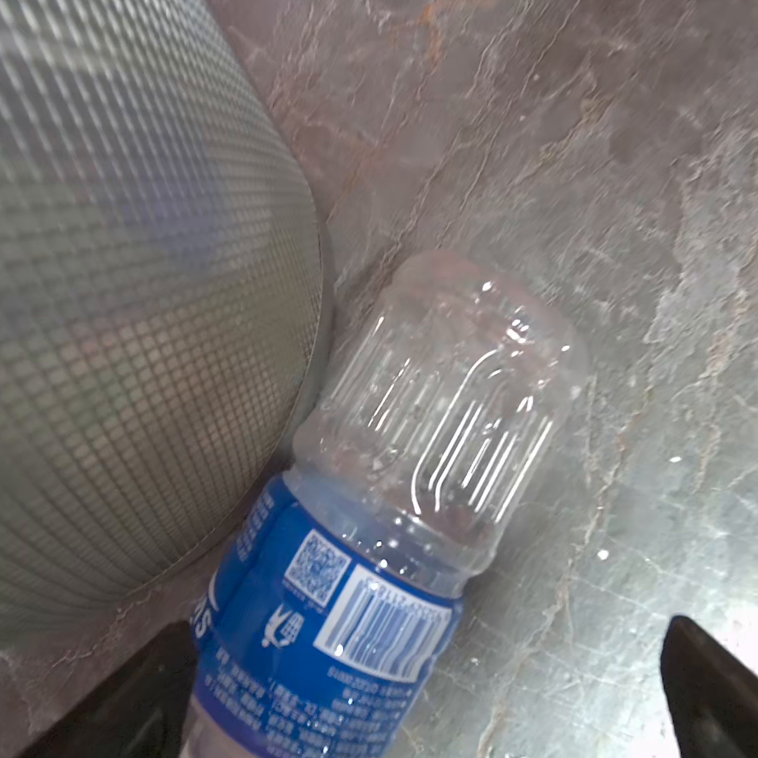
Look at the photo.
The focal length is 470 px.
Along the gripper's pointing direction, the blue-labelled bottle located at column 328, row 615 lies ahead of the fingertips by 0.4 inches.
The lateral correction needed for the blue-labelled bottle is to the left.
